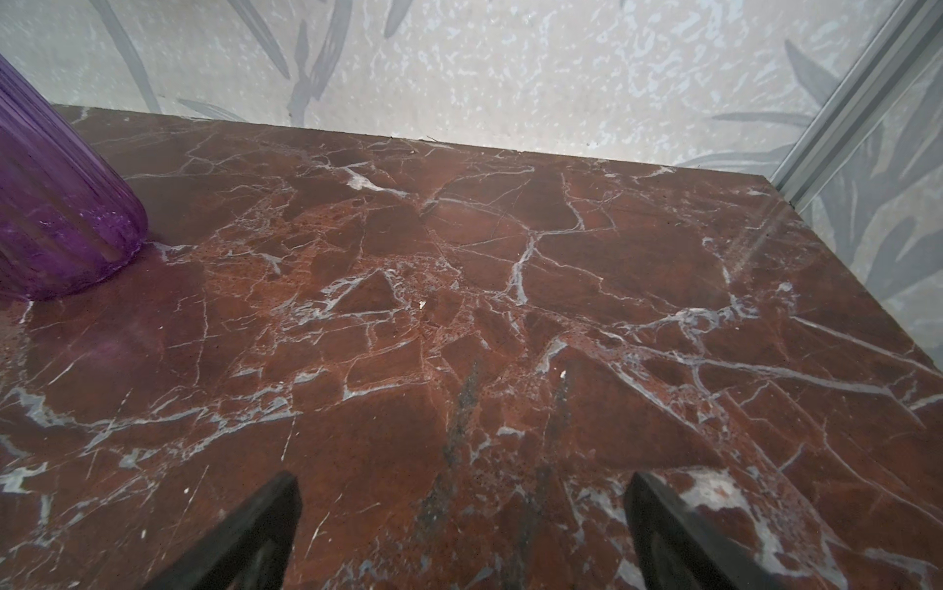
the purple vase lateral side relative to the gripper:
left
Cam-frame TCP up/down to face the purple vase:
up
